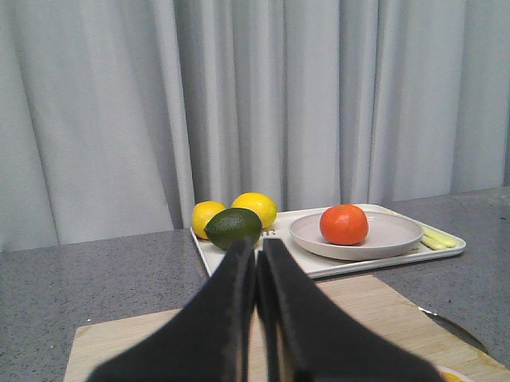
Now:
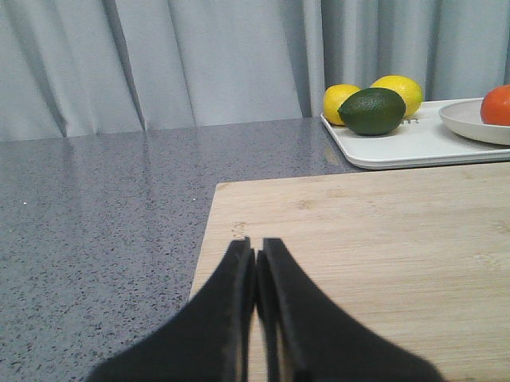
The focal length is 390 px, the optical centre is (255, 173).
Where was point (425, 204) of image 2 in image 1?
hidden
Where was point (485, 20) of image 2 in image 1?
[321, 145]
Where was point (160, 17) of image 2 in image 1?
[23, 139]
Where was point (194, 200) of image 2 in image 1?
[50, 347]
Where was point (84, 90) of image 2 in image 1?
out of view
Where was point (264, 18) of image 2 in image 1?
[133, 141]
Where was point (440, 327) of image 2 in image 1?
out of view
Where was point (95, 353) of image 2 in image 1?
out of view
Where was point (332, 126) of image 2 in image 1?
[200, 240]
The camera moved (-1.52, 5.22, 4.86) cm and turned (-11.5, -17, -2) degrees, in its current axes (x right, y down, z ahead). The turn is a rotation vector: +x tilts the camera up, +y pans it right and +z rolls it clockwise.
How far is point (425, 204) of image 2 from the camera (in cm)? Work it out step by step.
In image 1: hidden, so can't triangulate
Estimated depth ≈ 31.4 cm
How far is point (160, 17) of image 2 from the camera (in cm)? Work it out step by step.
In image 1: (23, 139)
Lens distortion: small
Without the rotation = (23, 139) rotated by (11.5, 17, 2) degrees = (157, 60)
Shift in y = 60 - 17 = 43 px
Pixels from centre = 60 - 173 = -113 px
Depth = (focal length · move down - pixels from centre · move ahead) / shift = (390 · 5.22 - (-113) · 4.86) / 43 = (2035.8 - (-549.18)) / 43 = 2584.98 / 43 = 60.1 cm
